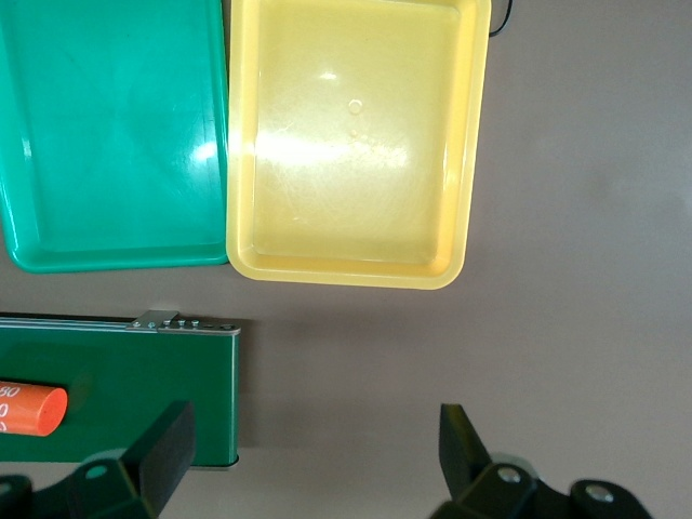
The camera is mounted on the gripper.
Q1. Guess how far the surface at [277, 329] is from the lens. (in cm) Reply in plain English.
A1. The camera sees the surface at [277, 329] at a depth of 50.5 cm.

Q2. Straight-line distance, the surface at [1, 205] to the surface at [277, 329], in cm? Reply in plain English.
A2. In the real scene, the surface at [1, 205] and the surface at [277, 329] are separated by 32.4 cm, point to point.

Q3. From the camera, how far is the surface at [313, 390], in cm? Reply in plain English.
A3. The estimated depth of the surface at [313, 390] from the camera is 52.0 cm.

